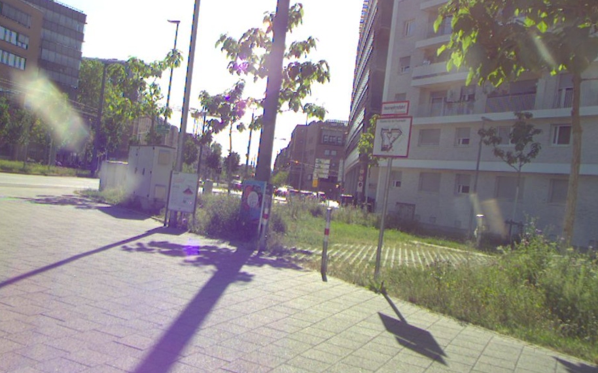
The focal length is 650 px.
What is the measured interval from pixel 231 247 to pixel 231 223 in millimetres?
1390

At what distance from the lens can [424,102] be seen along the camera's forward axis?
1959 inches

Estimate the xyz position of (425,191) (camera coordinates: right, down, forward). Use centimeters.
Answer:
(894, 33, 4905)

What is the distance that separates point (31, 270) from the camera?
7199 millimetres

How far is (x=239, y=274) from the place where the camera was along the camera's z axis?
8.90m

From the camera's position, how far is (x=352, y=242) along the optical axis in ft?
57.6

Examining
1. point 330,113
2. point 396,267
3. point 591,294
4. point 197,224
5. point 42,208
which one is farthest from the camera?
point 330,113

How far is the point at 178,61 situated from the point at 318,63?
436 inches

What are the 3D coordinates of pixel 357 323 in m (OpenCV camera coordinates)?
(0.58, 1.37, 6.87)

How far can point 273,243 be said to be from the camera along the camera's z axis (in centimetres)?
1247

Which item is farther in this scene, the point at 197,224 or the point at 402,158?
the point at 197,224

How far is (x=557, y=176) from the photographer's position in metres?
39.3

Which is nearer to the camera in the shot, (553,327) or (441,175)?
(553,327)

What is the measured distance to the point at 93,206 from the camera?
59.4 feet

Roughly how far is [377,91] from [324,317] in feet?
171

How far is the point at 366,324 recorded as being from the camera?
6868mm

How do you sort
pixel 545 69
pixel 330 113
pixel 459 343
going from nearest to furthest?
pixel 459 343, pixel 545 69, pixel 330 113

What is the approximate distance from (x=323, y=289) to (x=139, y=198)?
36.9 feet

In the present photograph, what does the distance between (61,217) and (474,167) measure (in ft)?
112

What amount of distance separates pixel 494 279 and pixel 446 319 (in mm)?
2183

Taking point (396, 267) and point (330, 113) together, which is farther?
point (330, 113)

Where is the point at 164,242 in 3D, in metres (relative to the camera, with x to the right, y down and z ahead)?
(-2.48, 0.98, 11.62)

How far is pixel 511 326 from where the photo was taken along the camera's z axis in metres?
8.05
